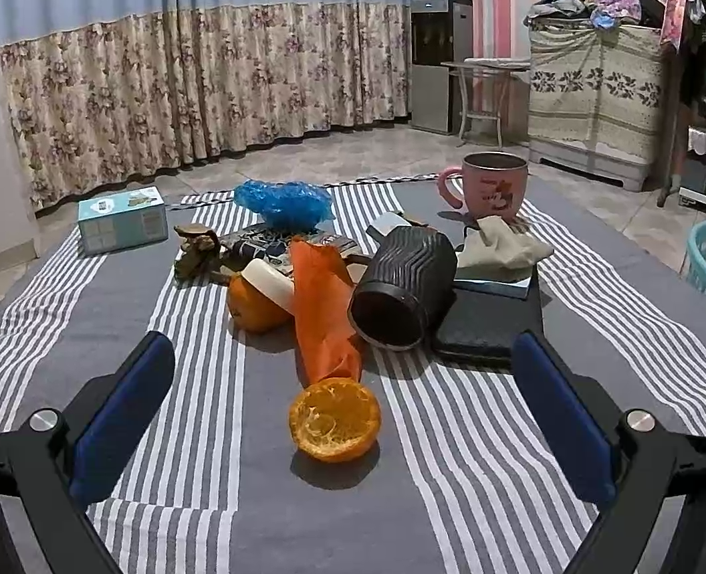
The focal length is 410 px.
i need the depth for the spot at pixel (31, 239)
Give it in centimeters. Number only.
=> 137.5
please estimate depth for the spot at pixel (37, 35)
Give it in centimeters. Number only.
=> 134.3
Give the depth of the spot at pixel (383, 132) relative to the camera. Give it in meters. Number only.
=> 2.873
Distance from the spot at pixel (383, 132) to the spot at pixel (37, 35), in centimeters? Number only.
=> 241.0
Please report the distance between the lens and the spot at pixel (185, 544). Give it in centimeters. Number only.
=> 15.4
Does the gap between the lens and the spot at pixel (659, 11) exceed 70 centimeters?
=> Yes
